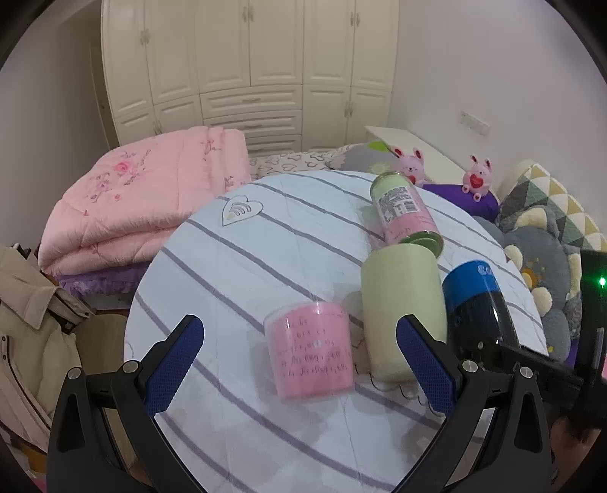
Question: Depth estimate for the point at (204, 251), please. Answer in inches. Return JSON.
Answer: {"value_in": 10.9}

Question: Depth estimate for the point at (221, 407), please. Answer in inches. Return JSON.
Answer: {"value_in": 6.1}

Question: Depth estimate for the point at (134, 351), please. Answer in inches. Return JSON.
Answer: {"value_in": 7.1}

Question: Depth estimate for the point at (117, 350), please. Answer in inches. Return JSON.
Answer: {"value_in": 16.8}

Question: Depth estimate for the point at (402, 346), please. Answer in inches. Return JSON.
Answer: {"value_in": 3.9}

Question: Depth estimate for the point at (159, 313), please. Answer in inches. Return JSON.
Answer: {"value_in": 8.5}

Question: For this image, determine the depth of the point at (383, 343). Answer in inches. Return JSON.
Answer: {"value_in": 6.1}

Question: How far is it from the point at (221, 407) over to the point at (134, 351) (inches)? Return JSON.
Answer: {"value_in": 4.4}

